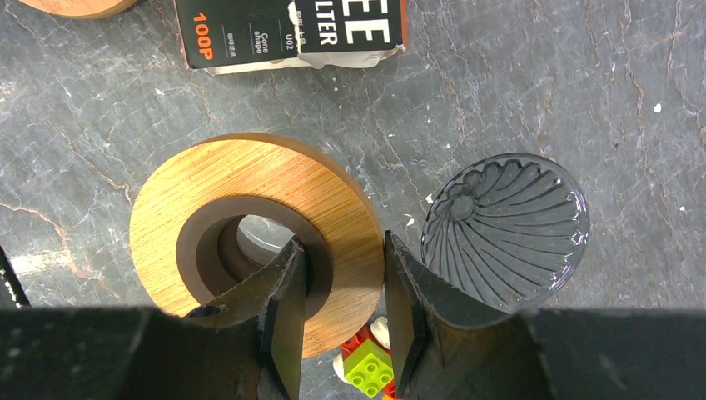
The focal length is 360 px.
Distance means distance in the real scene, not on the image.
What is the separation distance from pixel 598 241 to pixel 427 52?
230 mm

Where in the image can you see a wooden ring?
(251, 225)

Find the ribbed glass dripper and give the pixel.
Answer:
(505, 230)

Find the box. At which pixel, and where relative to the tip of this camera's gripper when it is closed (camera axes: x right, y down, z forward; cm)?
[290,30], offset (-3.4, -11.6, 6.0)

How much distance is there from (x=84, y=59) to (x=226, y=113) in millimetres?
105

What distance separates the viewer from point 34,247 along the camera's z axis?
0.291 m

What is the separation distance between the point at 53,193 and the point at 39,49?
106 mm

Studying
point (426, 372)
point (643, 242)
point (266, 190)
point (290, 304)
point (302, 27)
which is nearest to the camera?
point (426, 372)

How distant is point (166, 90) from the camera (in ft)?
0.876

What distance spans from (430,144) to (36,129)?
0.302 metres

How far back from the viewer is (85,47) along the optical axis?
256mm

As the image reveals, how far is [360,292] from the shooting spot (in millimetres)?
142

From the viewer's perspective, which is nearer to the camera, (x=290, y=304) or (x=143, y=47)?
(x=290, y=304)

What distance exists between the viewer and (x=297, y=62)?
26.4 cm

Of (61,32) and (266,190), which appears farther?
(61,32)

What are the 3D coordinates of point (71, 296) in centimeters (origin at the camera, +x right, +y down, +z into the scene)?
(-23.9, 8.1, 30.4)

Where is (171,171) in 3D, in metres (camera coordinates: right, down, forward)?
(-0.062, -0.010, 0.125)

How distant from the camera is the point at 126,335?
0.106ft

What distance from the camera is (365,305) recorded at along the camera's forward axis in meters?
0.145

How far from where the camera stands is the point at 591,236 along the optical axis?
1.060 feet
